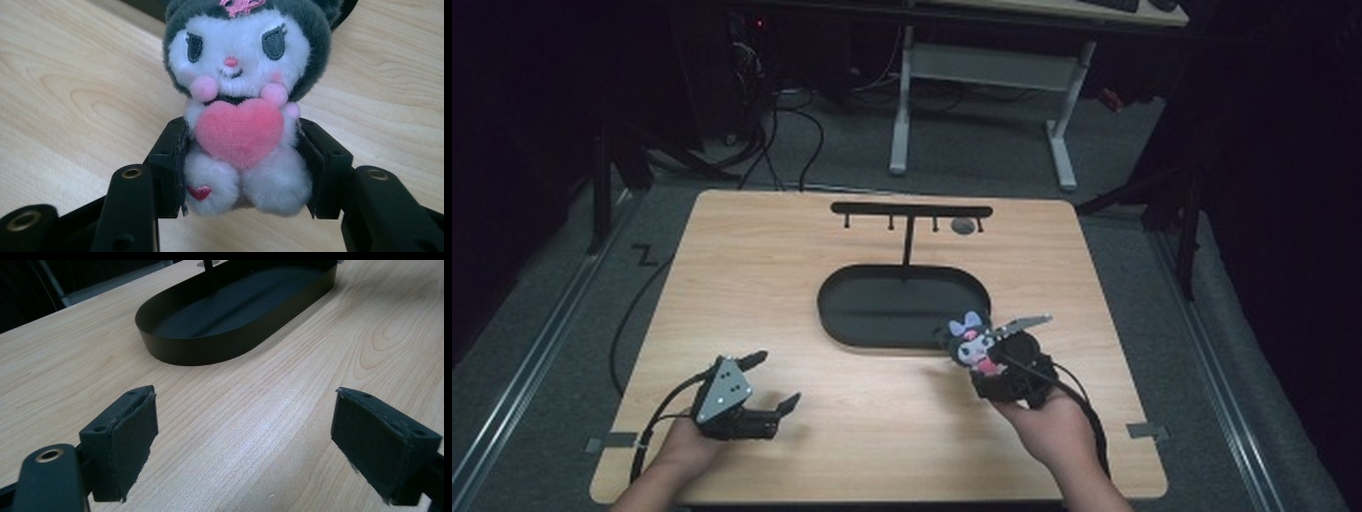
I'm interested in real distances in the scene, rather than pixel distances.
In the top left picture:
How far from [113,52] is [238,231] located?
180 mm

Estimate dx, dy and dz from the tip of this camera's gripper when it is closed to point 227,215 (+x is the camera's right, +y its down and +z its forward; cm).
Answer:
(-0.4, 5.9, 5.8)

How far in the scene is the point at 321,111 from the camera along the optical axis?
0.621ft

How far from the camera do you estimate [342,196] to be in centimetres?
7.7

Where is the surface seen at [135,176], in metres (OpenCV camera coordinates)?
(-0.027, 0.015, 0.071)

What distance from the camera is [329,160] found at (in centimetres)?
7.4

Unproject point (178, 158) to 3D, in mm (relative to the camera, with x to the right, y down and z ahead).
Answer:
(-15, 11, 80)

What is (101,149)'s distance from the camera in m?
0.179

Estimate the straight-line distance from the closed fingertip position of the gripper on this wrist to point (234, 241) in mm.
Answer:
94

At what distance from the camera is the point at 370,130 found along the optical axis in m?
0.187

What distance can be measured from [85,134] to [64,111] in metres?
0.028

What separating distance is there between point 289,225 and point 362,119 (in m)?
0.106

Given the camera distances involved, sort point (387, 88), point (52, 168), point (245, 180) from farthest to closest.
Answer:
point (387, 88) → point (52, 168) → point (245, 180)

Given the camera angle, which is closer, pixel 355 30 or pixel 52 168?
pixel 52 168

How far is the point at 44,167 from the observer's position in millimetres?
175

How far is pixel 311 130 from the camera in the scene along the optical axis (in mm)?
92

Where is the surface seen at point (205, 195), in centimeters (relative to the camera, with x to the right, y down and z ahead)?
(-0.6, 2.6, 8.4)

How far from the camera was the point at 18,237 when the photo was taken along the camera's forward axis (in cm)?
5.1

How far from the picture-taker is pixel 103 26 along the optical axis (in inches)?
7.95

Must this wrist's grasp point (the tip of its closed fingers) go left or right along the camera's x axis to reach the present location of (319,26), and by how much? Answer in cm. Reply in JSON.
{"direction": "right", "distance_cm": 2.5}

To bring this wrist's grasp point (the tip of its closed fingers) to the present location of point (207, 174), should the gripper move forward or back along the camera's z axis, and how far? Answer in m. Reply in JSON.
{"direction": "back", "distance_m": 0.030}

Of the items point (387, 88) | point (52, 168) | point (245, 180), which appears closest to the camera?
point (245, 180)

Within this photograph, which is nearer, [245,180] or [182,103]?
[245,180]

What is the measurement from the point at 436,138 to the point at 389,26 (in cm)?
10.6

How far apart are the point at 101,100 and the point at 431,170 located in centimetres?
27.4

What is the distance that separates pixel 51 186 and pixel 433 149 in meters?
0.305

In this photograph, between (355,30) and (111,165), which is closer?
(111,165)
